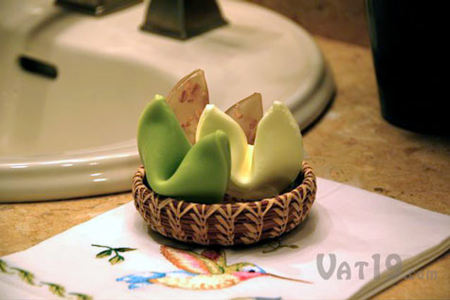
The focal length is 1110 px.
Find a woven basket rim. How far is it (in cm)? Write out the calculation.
Pixel: (236, 201)
Endpoints: (134, 188), (314, 184)
Size in the image = √((314 - 134)² + (188 - 184)²) = 180 px
Physical size ≈ 12.2 cm
Depth = focal length × physical size / size in the image = 1110 × 12.2 / 180 = 75.2 cm
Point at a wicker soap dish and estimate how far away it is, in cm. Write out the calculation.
Pixel: (225, 214)
Endpoints: (142, 215), (309, 210)
Size in the image = √((309 - 142)² + (215 - 210)²) = 167 px
Physical size ≈ 10.9 cm
Depth = focal length × physical size / size in the image = 1110 × 10.9 / 167 = 72.4 cm
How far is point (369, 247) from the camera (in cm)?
74.9
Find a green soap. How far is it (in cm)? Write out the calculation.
Pixel: (182, 157)
Endpoints: (140, 118), (223, 196)
Size in the image = √((223 - 140)² + (196 - 118)²) = 114 px
Physical size ≈ 7.4 cm
Depth = focal length × physical size / size in the image = 1110 × 7.4 / 114 = 72.1 cm
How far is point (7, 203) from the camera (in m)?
0.85
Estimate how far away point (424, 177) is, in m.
0.88
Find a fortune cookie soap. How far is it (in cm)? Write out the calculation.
Pixel: (261, 156)
Endpoints: (203, 112), (296, 177)
Size in the image = √((296 - 203)² + (177 - 112)²) = 113 px
Physical size ≈ 7.5 cm
Depth = focal length × physical size / size in the image = 1110 × 7.5 / 113 = 73.7 cm
